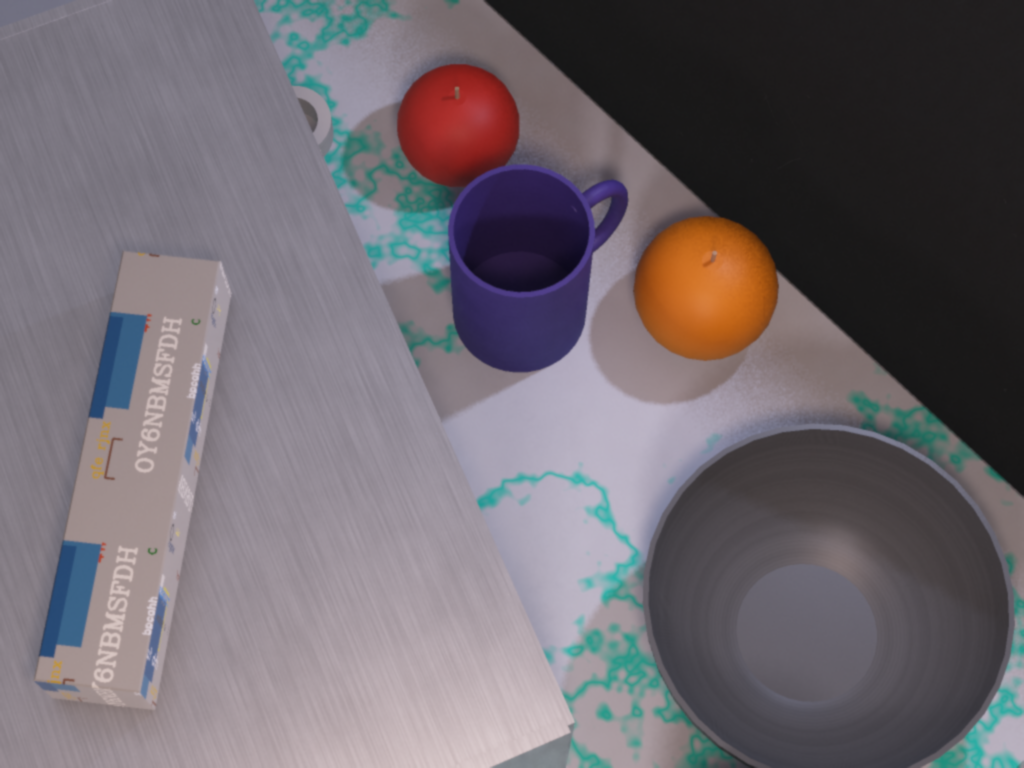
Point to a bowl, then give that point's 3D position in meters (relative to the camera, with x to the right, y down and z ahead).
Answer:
(828, 602), at (0.179, 0.123, 1.060)

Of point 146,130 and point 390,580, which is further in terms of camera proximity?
point 146,130

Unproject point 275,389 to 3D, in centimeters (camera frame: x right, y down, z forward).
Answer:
(-10.8, 0.3, 85.7)

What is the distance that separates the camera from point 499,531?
3.538ft

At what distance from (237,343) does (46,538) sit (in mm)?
123

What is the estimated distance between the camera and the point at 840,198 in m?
1.290

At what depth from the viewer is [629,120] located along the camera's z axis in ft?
4.841

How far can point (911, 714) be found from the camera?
3.341 feet

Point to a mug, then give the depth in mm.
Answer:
(525, 253), 1137 mm

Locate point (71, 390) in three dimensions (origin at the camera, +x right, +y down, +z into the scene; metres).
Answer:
(-0.201, 0.003, 0.857)

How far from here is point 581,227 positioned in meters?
1.054

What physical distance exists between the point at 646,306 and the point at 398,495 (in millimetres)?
282

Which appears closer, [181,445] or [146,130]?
[181,445]

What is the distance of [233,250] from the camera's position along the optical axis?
0.882m

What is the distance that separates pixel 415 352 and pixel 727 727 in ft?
0.946

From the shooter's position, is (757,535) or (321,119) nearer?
(757,535)

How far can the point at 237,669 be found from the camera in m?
0.811

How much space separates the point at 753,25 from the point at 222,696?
621 mm

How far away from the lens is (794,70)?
1219 millimetres
